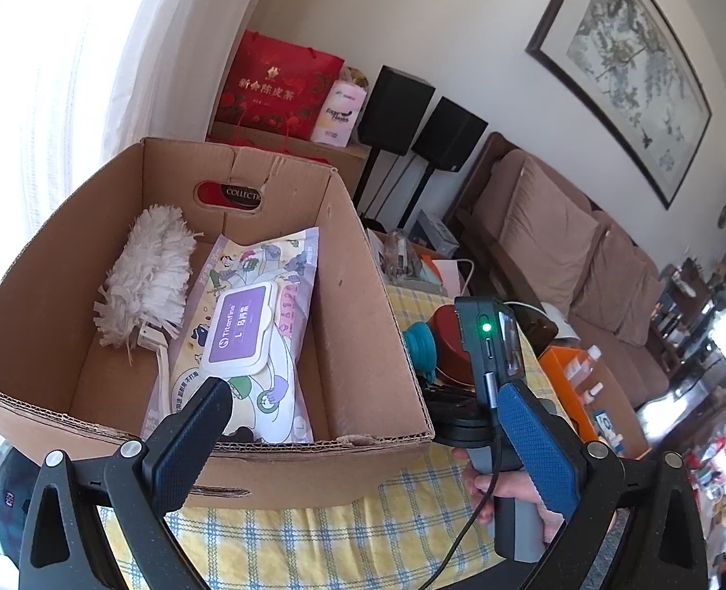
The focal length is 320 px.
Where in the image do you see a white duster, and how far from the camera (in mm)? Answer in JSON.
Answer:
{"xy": [152, 276], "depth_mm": 253}

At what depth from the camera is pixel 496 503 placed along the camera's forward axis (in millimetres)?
181

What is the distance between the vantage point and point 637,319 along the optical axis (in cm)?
144.6

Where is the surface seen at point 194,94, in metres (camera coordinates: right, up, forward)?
(-0.242, 0.287, 0.345)

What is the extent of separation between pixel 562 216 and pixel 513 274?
0.476 m

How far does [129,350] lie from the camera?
0.224 metres

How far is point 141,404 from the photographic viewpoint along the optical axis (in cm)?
21.0

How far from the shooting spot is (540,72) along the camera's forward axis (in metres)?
0.902

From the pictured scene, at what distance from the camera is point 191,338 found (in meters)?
0.276

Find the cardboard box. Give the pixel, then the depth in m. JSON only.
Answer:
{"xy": [376, 318], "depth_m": 0.215}

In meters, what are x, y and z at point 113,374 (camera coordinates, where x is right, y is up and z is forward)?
(-0.221, -0.072, 0.213)

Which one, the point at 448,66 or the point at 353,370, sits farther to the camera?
the point at 448,66

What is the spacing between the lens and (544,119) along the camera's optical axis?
103.8cm

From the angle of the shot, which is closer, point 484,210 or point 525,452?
point 525,452

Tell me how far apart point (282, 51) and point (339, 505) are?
2.399 ft

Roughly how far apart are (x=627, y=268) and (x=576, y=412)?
4.622 feet

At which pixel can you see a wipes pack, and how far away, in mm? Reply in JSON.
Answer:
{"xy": [248, 333], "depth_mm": 268}

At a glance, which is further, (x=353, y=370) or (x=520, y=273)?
(x=520, y=273)

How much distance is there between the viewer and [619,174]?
1.238 meters

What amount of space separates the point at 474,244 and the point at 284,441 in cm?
94.3
